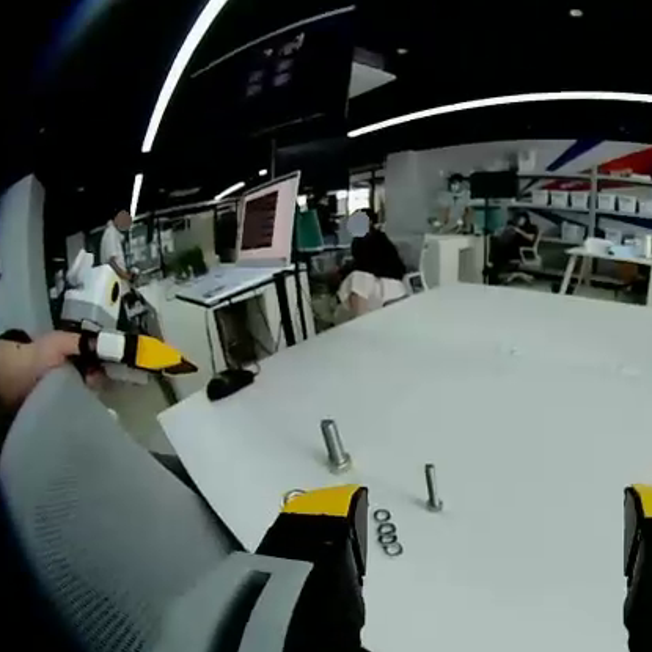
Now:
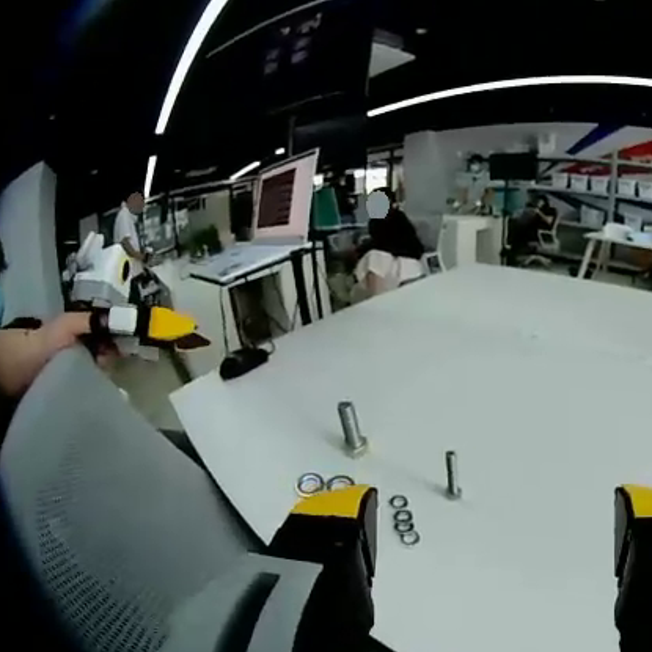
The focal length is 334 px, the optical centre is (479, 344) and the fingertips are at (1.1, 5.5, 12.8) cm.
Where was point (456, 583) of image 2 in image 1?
[440, 592]
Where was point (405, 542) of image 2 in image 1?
[389, 553]
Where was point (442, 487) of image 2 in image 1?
[423, 500]
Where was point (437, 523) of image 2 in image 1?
[420, 536]
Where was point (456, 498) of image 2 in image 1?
[437, 511]
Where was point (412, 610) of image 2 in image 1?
[400, 619]
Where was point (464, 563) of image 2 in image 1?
[447, 572]
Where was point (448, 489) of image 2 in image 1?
[429, 502]
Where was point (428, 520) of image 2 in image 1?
[410, 533]
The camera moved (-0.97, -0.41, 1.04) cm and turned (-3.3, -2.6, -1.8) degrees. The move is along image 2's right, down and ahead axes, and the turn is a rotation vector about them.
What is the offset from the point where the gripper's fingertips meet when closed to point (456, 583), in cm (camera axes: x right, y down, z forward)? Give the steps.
In image 1: (440, 592)
Lens distortion: too large to triangulate
Depth ≈ 22.8 cm
Right of the camera ≈ -2.0 cm
Down from the camera ≈ 20.1 cm
Offset = (right, down, depth) − fingertips = (-2.0, 20.1, 22.8) − (1.1, 5.5, 12.8) = (-3.1, 14.6, 10.0) cm
Between the fingers? no
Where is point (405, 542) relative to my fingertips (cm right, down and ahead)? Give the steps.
In image 1: (389, 553)
Lens distortion: too large to triangulate
Depth ≈ 26.4 cm
Right of the camera ≈ -6.9 cm
Down from the camera ≈ 18.3 cm
Offset = (right, down, depth) − fingertips = (-6.9, 18.3, 26.4) − (1.1, 5.5, 12.8) = (-8.0, 12.8, 13.6) cm
Between the fingers? no
